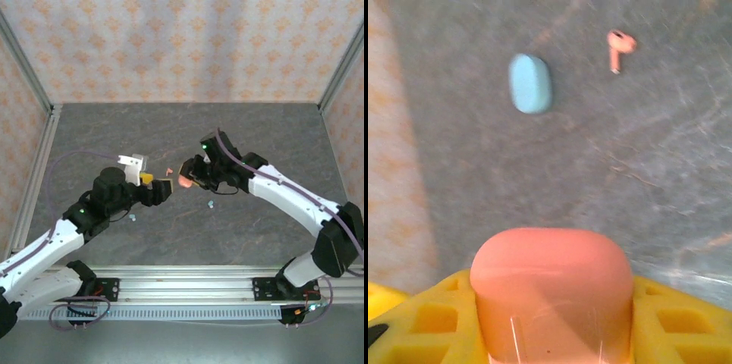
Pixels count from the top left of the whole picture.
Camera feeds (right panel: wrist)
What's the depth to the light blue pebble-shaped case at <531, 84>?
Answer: Around 12.0 inches
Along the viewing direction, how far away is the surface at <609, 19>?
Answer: Around 10.2 inches
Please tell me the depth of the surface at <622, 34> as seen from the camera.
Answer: Around 9.6 inches
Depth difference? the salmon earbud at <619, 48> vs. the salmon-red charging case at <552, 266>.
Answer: Around 6.8 inches
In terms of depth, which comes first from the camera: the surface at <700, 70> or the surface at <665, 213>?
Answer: The surface at <700, 70>
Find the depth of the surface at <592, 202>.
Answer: Around 12.1 inches
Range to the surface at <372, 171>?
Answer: Around 24.2 inches
